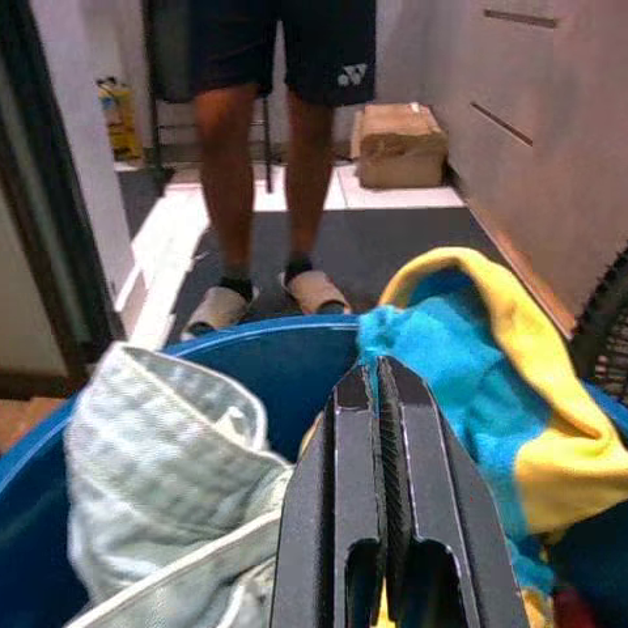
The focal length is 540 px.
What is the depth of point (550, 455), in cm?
24.3
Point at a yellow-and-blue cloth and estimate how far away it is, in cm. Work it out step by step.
Pixel: (457, 319)
Edges: (406, 264), (572, 523)
Size in pixels = √((572 − 406)² + (523 − 264)²) = 308 px
Actual size ≈ 15.1 cm
Depth = focal length × actual size ÷ size in pixels = 540 × 15.1 ÷ 308 = 26.5 cm
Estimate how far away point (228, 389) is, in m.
0.30
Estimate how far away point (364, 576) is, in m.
0.07
